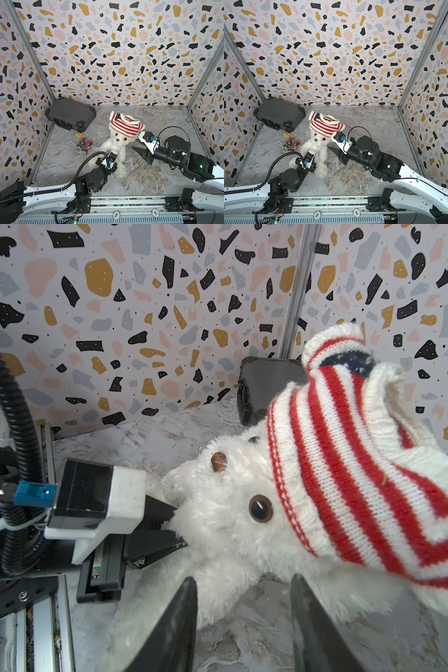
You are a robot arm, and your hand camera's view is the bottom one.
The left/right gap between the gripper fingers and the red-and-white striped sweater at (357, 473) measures 5.6 centimetres to the right.
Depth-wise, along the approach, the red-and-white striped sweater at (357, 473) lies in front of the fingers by 4.1 centimetres.
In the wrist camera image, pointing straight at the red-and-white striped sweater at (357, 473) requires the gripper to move up.
